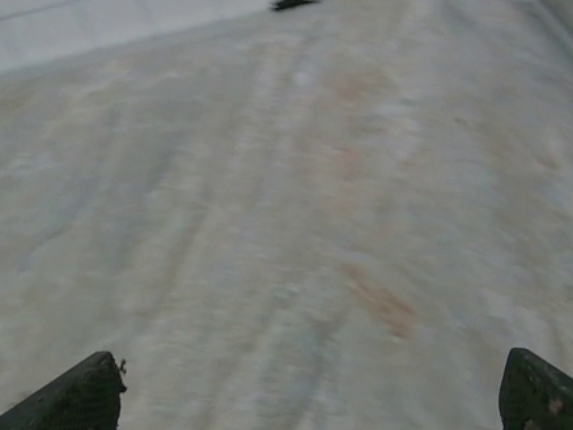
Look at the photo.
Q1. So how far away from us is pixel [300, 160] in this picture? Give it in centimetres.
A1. Pixel [300, 160] sits about 35.6 centimetres away.

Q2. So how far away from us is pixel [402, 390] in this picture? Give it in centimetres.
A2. Pixel [402, 390] sits about 25.4 centimetres away.

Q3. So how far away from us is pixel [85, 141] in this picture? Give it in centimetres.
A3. Pixel [85, 141] sits about 40.7 centimetres away.

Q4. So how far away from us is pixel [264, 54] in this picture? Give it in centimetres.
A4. Pixel [264, 54] sits about 43.7 centimetres away.

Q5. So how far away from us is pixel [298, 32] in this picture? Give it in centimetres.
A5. Pixel [298, 32] sits about 44.9 centimetres away.

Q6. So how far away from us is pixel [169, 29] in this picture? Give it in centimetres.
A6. Pixel [169, 29] sits about 51.0 centimetres away.

